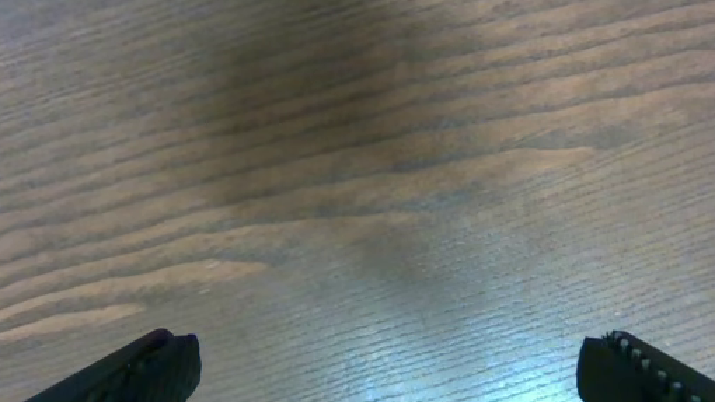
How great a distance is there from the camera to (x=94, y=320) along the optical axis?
224 mm

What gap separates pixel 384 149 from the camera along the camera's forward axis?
21.2 cm

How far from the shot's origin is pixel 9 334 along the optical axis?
0.23 m

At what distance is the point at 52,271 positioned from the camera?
226 millimetres

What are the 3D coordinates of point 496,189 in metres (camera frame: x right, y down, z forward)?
(0.065, -0.005, 0.206)

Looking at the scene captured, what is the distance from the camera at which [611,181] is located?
0.20 m

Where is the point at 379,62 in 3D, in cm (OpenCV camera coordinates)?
(1.1, -6.5, 21.3)

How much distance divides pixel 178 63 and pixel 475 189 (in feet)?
0.50

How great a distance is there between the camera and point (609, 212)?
201 mm

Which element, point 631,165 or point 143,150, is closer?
point 631,165

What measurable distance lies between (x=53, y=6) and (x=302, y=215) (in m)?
0.16

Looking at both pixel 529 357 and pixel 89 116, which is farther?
pixel 89 116

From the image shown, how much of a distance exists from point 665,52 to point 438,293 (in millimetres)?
154

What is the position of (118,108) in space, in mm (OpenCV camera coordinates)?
(-114, -44, 225)

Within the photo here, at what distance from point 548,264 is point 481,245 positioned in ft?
0.10

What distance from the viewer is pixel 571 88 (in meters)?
0.20

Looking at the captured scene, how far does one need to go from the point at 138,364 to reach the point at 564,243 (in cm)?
17.8

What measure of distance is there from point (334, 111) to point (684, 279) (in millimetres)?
180

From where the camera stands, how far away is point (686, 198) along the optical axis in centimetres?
19.7

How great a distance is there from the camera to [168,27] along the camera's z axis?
224 mm
